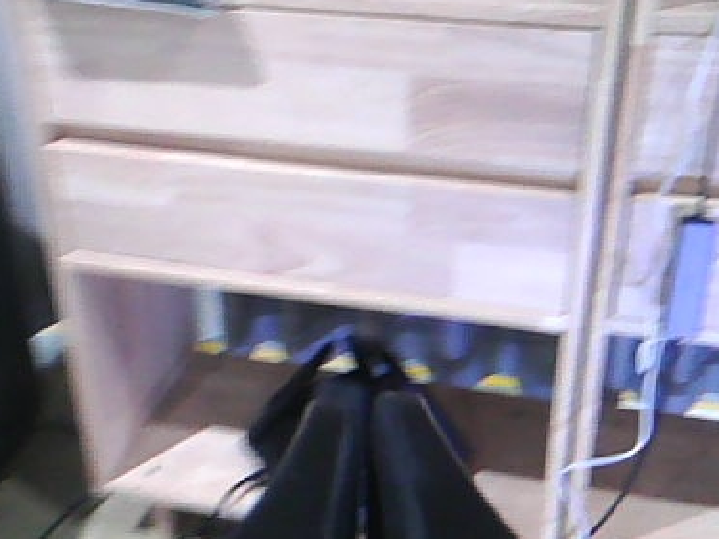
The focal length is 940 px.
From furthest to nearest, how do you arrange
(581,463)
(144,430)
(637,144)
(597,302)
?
(144,430)
(581,463)
(597,302)
(637,144)

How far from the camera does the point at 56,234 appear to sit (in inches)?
41.55

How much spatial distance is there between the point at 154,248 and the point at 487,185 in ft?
1.235

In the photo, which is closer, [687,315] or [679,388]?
[687,315]

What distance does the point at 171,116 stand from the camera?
3.096 ft

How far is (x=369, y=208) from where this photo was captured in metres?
0.940

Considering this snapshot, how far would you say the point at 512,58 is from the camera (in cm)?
82.7

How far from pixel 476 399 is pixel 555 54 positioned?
65.3 centimetres

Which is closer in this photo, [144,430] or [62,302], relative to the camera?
[62,302]

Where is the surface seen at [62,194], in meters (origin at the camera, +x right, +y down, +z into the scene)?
(-0.321, -0.081, 1.025)

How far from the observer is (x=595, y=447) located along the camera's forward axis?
112.0 cm

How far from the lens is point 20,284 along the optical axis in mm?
1409

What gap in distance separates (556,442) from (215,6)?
22.87 inches

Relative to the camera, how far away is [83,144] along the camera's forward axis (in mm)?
989

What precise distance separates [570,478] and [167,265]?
1.662 ft

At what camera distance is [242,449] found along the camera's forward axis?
4.255 feet

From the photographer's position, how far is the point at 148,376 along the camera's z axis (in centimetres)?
133.4

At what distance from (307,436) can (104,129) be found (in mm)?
924

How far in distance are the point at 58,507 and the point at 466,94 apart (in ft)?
2.913

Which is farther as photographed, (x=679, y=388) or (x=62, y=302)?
(x=679, y=388)

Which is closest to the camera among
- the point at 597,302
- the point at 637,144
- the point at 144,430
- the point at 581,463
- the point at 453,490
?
the point at 453,490

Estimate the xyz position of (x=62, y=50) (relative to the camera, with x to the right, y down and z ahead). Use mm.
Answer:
(-294, -217, 933)

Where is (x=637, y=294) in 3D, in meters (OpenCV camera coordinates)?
(0.268, 0.024, 0.915)
